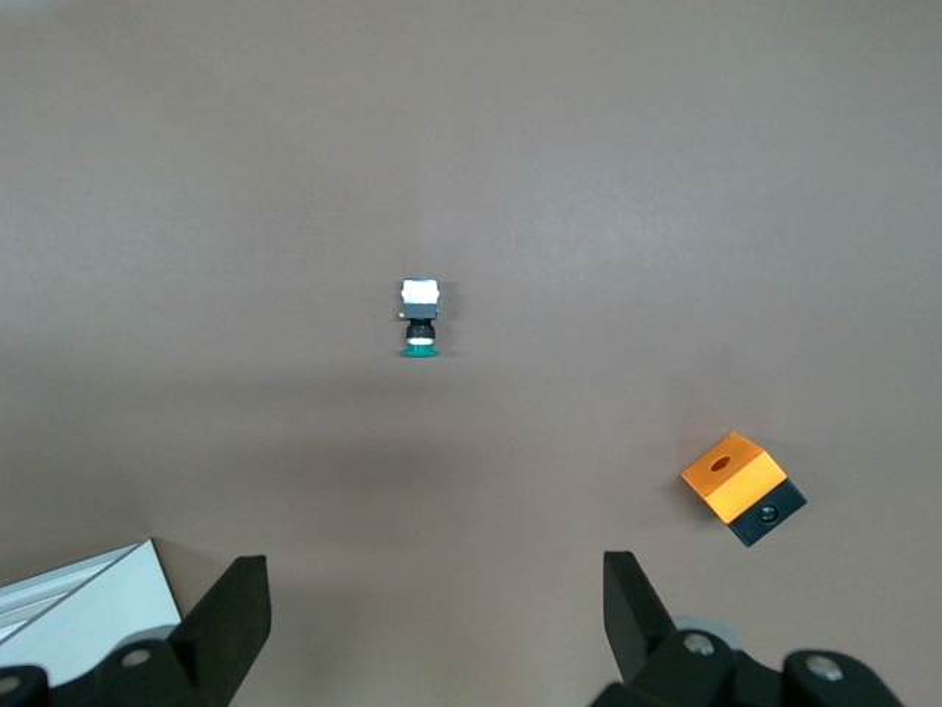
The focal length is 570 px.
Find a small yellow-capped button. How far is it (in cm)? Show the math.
Position in the image: (738, 472)
Endpoints: (704, 500), (765, 450)
Size in the image = √((765 - 704)² + (500 - 450)²) = 79 px
Actual size ≈ 7.3 cm
Distance = focal length × actual size / size in the image = 570 × 7.3 / 79 = 52.7 cm
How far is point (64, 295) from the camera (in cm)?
61.5
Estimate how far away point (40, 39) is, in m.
0.586
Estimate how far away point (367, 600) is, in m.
0.641
